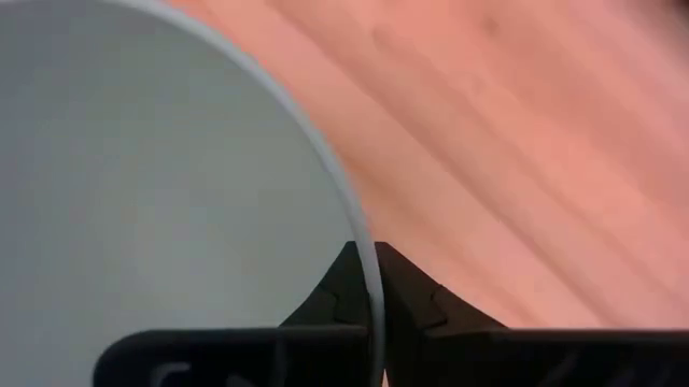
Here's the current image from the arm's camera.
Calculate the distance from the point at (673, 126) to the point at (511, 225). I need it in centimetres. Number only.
9.4
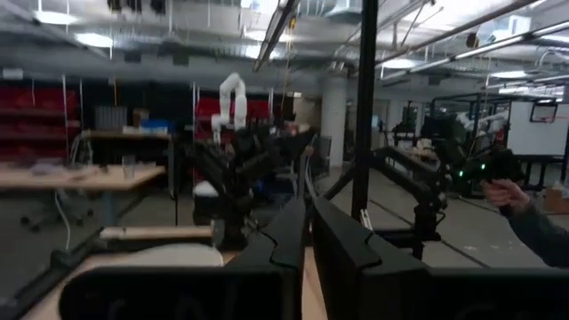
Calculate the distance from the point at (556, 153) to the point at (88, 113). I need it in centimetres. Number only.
734.5
